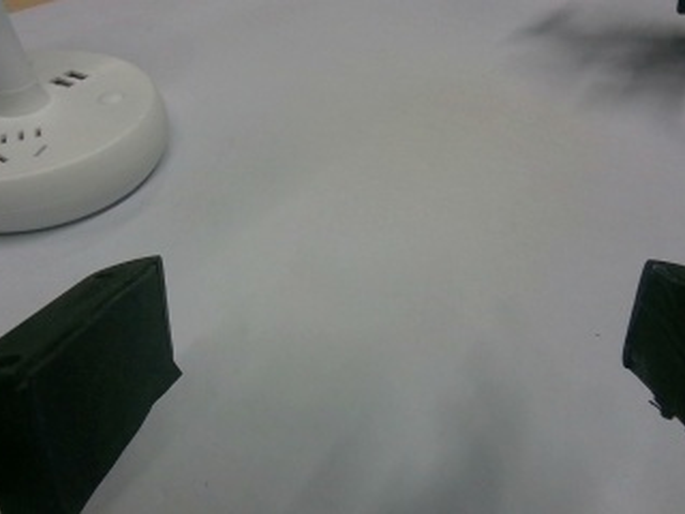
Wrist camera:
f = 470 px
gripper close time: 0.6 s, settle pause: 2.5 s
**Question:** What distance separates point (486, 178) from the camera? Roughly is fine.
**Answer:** About 24 cm.

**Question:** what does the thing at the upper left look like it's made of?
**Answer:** plastic, by the look of it

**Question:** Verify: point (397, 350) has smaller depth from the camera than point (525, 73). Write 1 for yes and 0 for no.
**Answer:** 1

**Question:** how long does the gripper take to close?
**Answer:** the gripper close time is 0.6 s.

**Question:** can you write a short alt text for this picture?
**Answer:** two dark gripper fingers over a mostly empty white surface, with a round white socket base at the upper left.

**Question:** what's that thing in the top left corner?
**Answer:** a round white base with sockets

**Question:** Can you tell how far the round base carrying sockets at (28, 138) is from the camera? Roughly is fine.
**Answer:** About 19 cm.

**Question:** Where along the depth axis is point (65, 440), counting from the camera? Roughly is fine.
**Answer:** About 6 cm.

